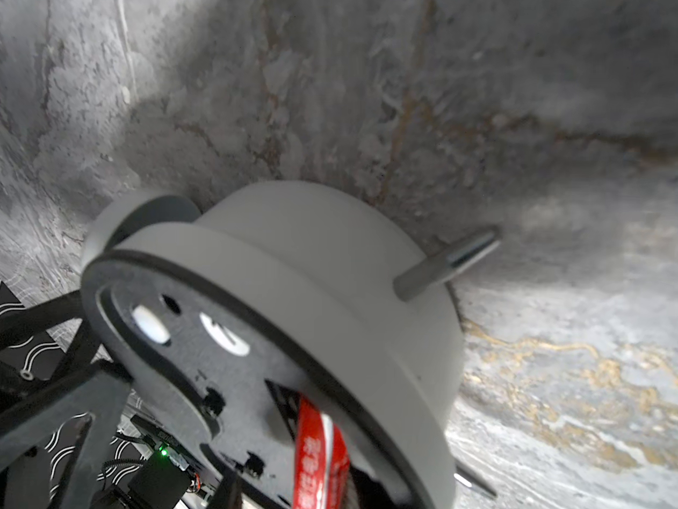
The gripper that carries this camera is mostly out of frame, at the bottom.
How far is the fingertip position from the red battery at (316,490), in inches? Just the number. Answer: 0.7
